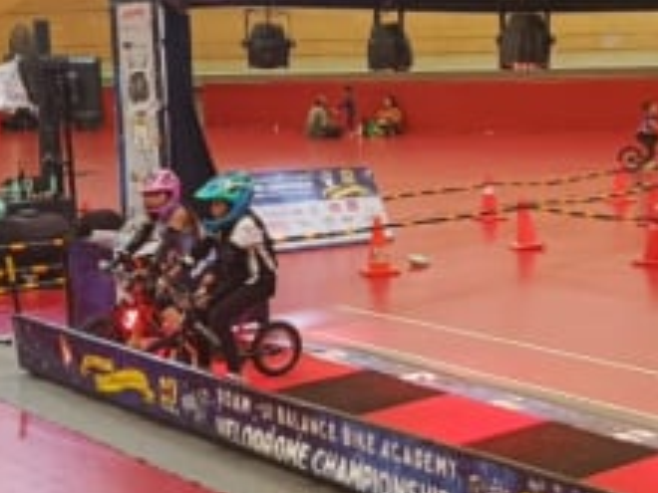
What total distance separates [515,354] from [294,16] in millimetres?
24682

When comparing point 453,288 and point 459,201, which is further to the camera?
point 459,201

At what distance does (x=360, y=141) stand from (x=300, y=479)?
23.2 metres

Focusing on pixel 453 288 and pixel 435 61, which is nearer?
pixel 453 288

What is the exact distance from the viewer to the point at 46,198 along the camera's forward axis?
15951 mm

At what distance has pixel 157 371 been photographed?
9410mm

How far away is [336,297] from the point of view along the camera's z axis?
45.0ft

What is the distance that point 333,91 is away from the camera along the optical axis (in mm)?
34060

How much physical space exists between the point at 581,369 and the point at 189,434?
3041 mm

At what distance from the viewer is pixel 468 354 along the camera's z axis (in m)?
11.0

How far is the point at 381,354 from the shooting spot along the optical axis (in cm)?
1117

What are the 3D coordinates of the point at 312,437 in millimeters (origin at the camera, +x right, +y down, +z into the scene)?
(-84, 1095, 7943)

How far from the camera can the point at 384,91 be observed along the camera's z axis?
111 feet

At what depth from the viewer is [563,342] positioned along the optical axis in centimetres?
1118

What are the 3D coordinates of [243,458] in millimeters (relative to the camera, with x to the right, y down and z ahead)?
(-507, 1299, 8551)

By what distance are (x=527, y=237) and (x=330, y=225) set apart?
259 cm

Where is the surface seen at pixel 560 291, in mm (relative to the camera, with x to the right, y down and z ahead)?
(2259, 438, 13236)

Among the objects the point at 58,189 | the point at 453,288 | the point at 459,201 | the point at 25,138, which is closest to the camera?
the point at 453,288

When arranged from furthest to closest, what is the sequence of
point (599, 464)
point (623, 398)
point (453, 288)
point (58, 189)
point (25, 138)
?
point (25, 138), point (58, 189), point (453, 288), point (623, 398), point (599, 464)

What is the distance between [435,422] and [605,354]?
2.36 meters

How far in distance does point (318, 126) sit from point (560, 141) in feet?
18.1

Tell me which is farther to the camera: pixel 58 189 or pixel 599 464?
pixel 58 189

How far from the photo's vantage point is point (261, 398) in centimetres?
837
